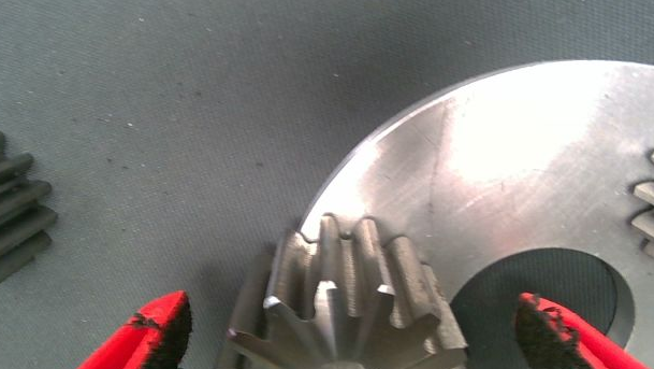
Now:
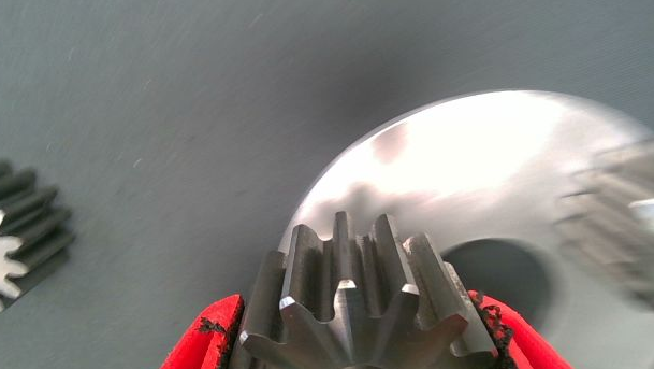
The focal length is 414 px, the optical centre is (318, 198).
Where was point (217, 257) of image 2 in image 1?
[231, 245]
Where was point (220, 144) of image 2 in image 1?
[236, 100]
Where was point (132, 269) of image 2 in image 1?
[127, 258]
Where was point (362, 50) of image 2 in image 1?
out of view
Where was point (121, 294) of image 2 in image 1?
[115, 288]
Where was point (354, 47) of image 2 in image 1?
out of view
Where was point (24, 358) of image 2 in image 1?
[3, 361]
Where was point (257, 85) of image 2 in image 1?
[285, 20]
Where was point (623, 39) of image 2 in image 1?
out of view
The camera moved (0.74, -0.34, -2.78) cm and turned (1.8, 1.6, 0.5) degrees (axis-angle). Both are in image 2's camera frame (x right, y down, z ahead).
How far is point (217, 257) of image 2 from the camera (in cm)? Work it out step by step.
In image 1: (231, 245)
Lens distortion: small
Without the rotation = (231, 245) rotated by (-1.8, -1.6, -0.5) degrees = (219, 259)
Disparity in x = 219 - 217 = 2 px, too small to triangulate
Depth ~ 13.6 cm
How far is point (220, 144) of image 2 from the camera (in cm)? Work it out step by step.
In image 1: (236, 100)
Lens distortion: small
Without the rotation = (236, 100) rotated by (-1.8, -1.6, -0.5) degrees = (224, 114)
Disparity in y = 114 - 144 = -30 px
Pixels from centre = 114 - 198 = -84 px
Depth = (focal length * move down - pixels from centre * move ahead) / disparity = (414 * (-0.34) - (-84) * (-2.78)) / (-30) = (-140.76 - 233.52) / (-30) = -374.28 / (-30) = 12.5 cm
